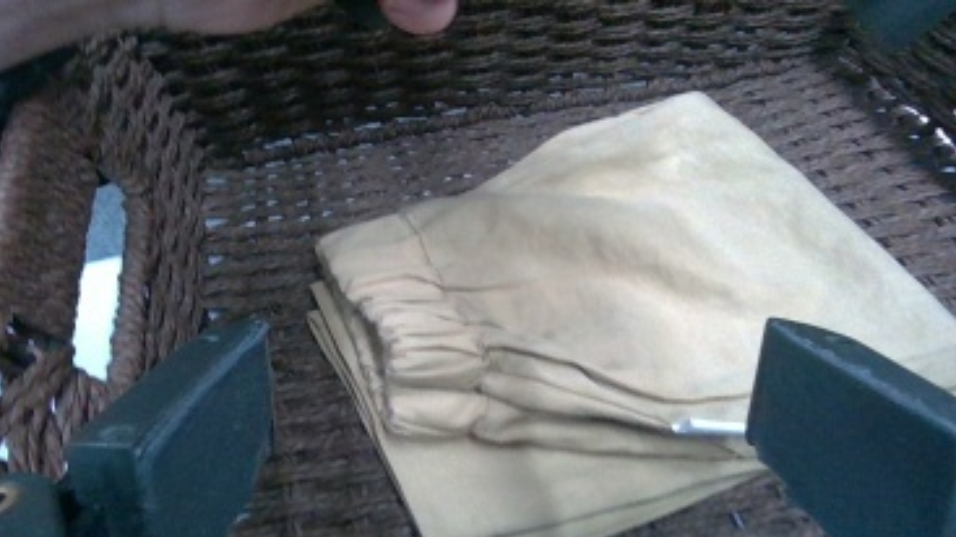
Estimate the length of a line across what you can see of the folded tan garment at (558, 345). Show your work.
True size ~ 22.0 cm
Endpoints: (360, 414), (870, 239)
Size in pixels = sqrt((870 - 360)**2 + (414 - 239)**2) = 539 px
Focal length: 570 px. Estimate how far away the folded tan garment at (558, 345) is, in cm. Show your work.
Depth = focal length * true size / size in pixels = 570 * 22.0 / 539 = 23.3 cm
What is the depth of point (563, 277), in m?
0.24
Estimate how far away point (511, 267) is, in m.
0.24
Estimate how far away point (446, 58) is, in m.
0.29
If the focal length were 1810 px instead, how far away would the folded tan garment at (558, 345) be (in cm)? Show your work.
Depth = focal length * true size / size in pixels = 1810 * 22.0 / 539 = 73.9 cm
